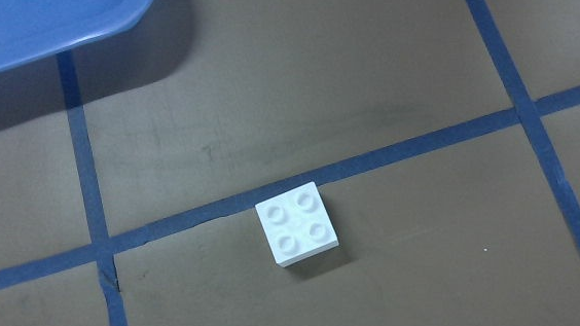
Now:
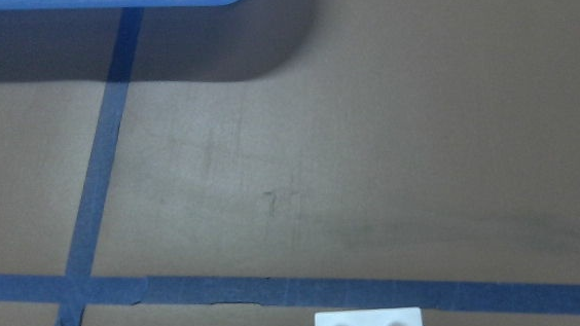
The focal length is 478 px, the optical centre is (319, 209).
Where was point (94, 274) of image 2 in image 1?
[111, 235]
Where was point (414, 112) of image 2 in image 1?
[281, 65]
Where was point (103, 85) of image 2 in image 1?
[65, 113]
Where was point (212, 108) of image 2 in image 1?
[147, 104]
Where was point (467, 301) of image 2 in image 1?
[345, 171]
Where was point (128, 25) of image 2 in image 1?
[64, 65]
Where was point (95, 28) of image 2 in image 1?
[42, 74]
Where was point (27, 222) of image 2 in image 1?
[52, 219]
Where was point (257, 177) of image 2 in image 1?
[194, 140]
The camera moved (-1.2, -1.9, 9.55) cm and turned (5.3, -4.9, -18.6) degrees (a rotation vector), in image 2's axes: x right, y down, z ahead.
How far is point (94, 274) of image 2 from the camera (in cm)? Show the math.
Match in image 1: (111, 235)
Lens distortion: small
Corrected for the turn = (111, 235) rotated by (-5.3, 4.9, 18.6) degrees = (152, 218)
Shift in x = 152 - 94 = 58 px
Pixels from centre = 152 - 319 = -167 px
Depth = (focal length · move right - pixels from centre · move ahead) / shift = (478 · (-1.2) - (-167) · 9.55) / 58 = (-573.6 - (-1594.85)) / 58 = 1021.25 / 58 = 17.6 cm
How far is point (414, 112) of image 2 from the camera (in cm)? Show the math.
Match in image 1: (281, 65)
Lens distortion: small
Corrected for the turn = (281, 65) rotated by (-5.3, 4.9, 18.6) degrees = (361, 113)
Shift in x = 361 - 414 = -53 px
Pixels from centre = 361 - 319 = 42 px
Depth = (focal length · move right - pixels from centre · move ahead) / shift = (478 · (-1.2) - 42 · 9.55) / (-53) = (-573.6 - 401.1) / (-53) = -974.7 / (-53) = 18.4 cm
